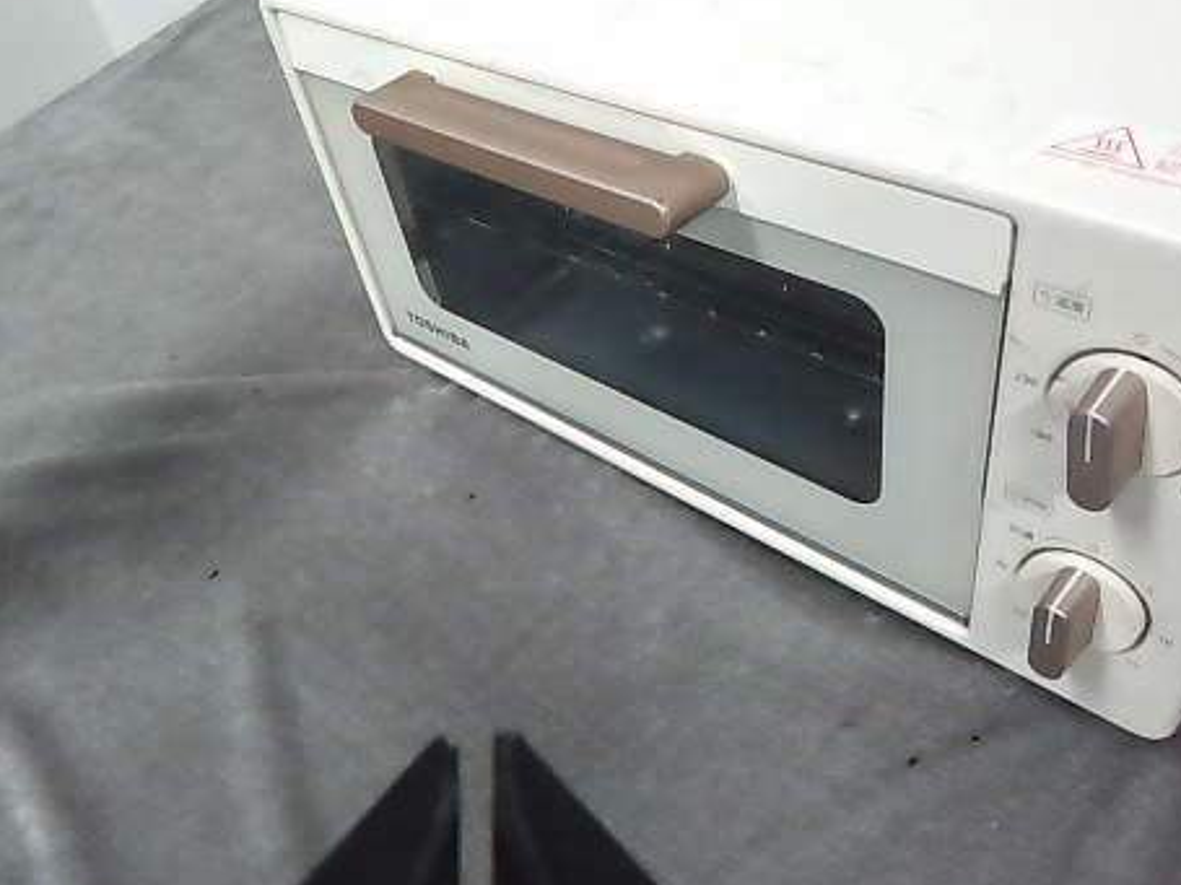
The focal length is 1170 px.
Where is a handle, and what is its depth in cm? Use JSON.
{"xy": [637, 188], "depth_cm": 33.0}
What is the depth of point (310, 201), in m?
0.723
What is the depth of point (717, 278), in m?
0.369
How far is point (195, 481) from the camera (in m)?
0.574
